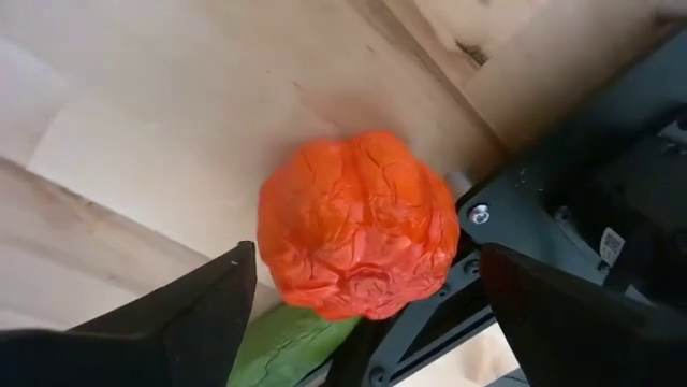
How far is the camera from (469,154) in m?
0.166

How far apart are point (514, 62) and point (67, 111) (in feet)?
0.585

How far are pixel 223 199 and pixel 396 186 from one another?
0.284ft

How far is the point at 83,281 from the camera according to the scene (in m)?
0.177

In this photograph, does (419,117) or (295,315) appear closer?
(419,117)

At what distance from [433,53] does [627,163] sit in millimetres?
81

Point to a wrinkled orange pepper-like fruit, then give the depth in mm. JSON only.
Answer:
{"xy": [354, 224], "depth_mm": 110}

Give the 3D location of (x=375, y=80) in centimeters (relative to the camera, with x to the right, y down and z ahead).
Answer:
(1.4, -4.6, 14.0)

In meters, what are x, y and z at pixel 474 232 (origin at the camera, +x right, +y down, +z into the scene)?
(0.062, 0.017, 0.158)

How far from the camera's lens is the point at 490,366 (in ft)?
0.902

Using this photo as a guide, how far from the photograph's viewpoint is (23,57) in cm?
11.9

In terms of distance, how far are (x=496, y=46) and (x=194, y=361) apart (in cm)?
14.9

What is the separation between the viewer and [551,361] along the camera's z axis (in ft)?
0.251

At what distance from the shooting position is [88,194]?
5.92 inches

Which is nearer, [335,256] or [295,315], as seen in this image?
[335,256]

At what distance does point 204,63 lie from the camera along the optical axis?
0.419 feet

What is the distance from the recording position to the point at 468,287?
0.674ft

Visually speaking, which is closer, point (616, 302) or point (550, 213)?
point (616, 302)
